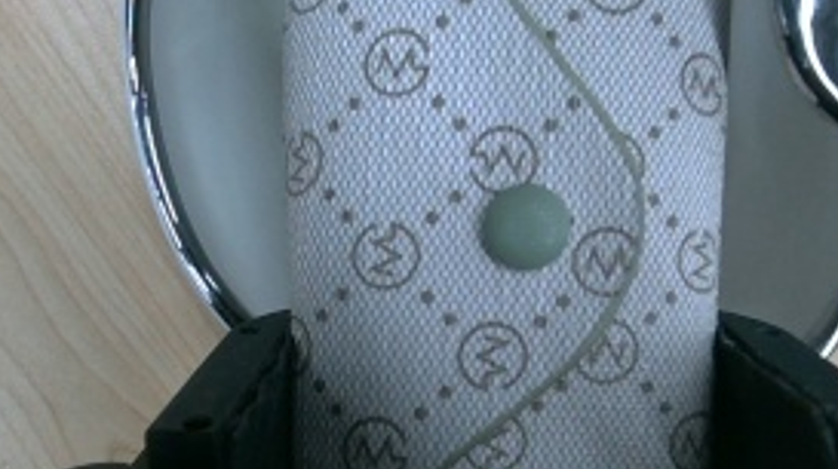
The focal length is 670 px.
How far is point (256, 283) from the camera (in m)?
0.112
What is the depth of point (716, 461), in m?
0.088
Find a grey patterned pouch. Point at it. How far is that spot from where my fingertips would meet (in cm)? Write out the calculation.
Where the fingertips would meet: at (496, 351), depth ~ 11.2 cm
Grey patterned pouch: at (501, 252), depth ~ 8.2 cm
Ahead = object depth - fingertip depth = 8.2 - 11.2 = -3.0 cm
Right of the fingertips ~ -0.2 cm
Down from the fingertips ~ -1.4 cm
Total distance = sqrt(ahead**2 + right**2 + down**2) = sqrt((-3.0)**2 + (-0.2)**2 + (-1.4)**2) = 3.3 cm
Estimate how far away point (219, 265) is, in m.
0.111
